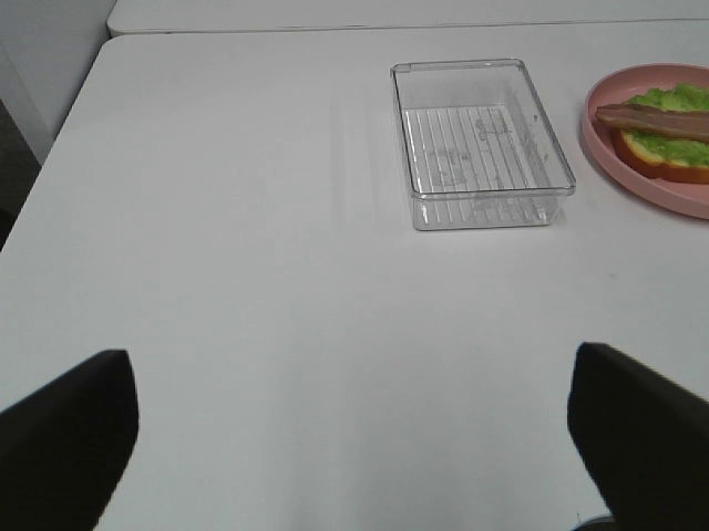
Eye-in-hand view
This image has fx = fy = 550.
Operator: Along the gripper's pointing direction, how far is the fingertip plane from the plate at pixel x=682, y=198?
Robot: 13.3 in
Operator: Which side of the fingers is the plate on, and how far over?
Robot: Right: 11.0 in
